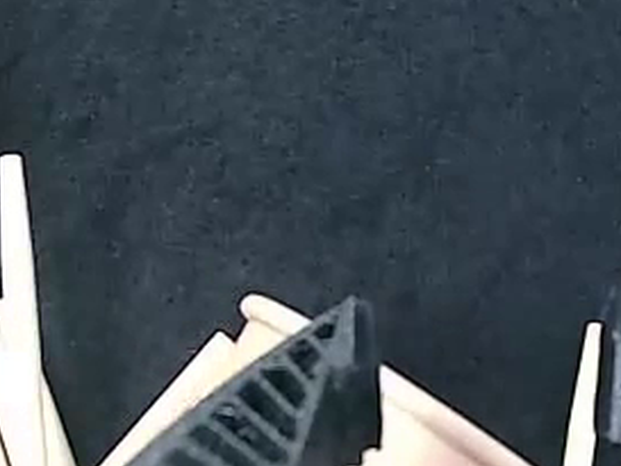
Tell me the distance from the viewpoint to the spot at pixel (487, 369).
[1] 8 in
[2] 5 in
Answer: [1] 8 in
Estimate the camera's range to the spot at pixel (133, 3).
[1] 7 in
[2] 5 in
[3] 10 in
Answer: [3] 10 in
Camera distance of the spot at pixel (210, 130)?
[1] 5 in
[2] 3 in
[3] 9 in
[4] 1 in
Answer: [3] 9 in
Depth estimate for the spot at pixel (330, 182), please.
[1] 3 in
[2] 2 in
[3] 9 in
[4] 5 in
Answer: [3] 9 in
